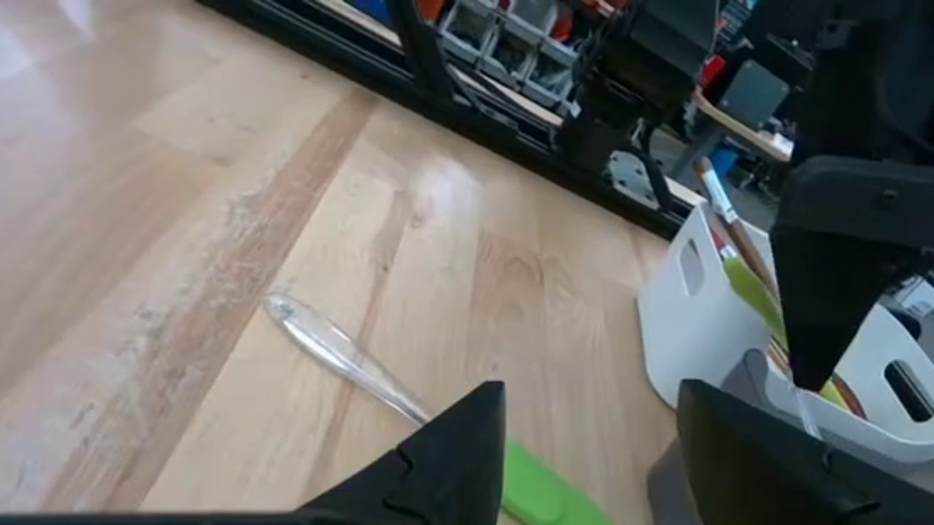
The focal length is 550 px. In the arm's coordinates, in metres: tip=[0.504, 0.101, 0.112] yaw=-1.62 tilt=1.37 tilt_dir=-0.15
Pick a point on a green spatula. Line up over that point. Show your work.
Green spatula: at (551, 507)
Going straight down, the gripper lands: below the picture
Gap right in the picture ≈ 0.049 m
Gap up in the picture ≈ 0.060 m
Picture right, in the arm's axes = (cos(yaw), sin(yaw)) = (cos(-1.62), sin(-1.62)) = (-0.049, -0.999)
Picture up, in the arm's axes = (-sin(yaw), cos(yaw)) = (0.999, -0.049)
Move = gap right × picture right + gap up × picture up = 0.049 × (-0.049, -0.999) + 0.060 × (0.999, -0.049) = (0.058, -0.052) m
Goal = tip + move = (0.504, 0.101) + (0.058, -0.052) = (0.562, 0.049) m
Length of the move = √(0.058² + (-0.052)²) = 0.078 m
Lined up before the move (within 0.02 m)? 0.078 ≥ 0.02, so no
